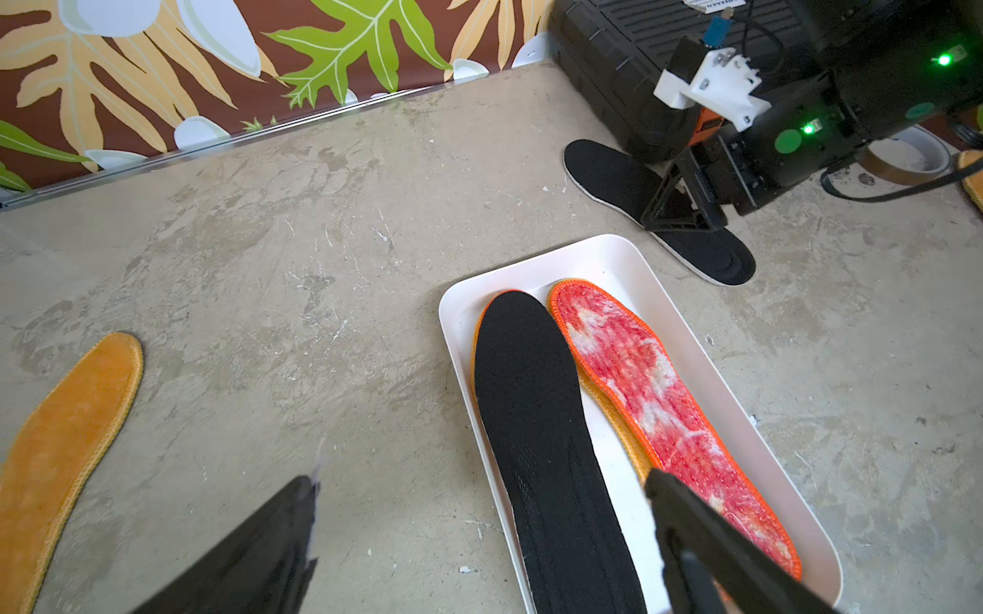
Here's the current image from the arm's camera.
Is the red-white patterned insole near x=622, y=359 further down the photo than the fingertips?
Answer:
No.
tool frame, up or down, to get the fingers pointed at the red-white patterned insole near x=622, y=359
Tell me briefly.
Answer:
You'd move down.
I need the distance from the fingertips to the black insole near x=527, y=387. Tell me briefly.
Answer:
roughly 17.1 cm
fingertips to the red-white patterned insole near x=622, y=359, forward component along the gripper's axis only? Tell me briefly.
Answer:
Still 17.2 cm.
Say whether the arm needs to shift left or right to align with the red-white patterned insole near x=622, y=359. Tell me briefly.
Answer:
right
